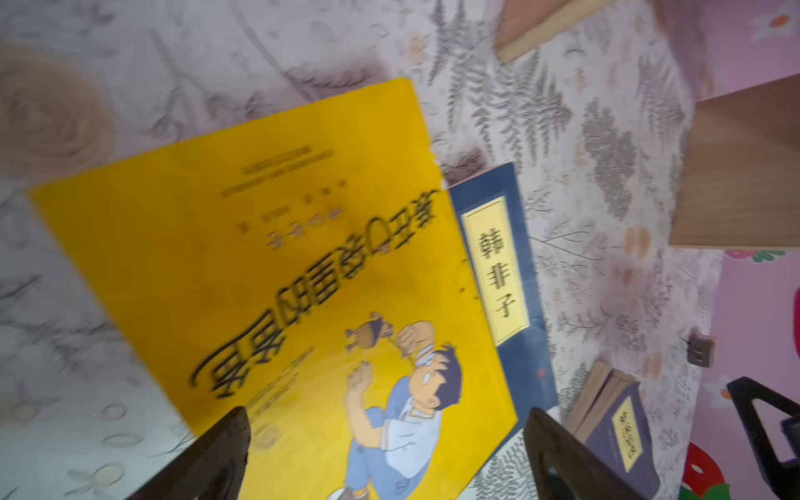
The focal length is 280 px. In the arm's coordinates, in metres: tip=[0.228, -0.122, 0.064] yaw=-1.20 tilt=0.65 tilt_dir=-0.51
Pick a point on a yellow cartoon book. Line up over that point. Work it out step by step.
Yellow cartoon book: pixel (265, 247)
Where the gripper would land: (342, 377)
Offset right in the image ≈ -0.031 m
Offset up in the image ≈ 0.055 m
Image right, in the arm's axes = (cos(yaw), sin(yaw)) = (cos(-1.20), sin(-1.20)) = (0.362, -0.932)
Image up, in the arm's axes = (-sin(yaw), cos(yaw)) = (0.932, 0.362)
Move = offset right · image right + offset up · image up = -0.031 · (0.362, -0.932) + 0.055 · (0.932, 0.362) = (0.040, 0.049) m
New position = tip + move = (0.228, -0.122) + (0.040, 0.049) = (0.268, -0.073) m
Distance to move = √(0.040² + 0.049²) = 0.063 m
Lined up to begin with (within 0.02 m)? 0.063 ≥ 0.02, so no
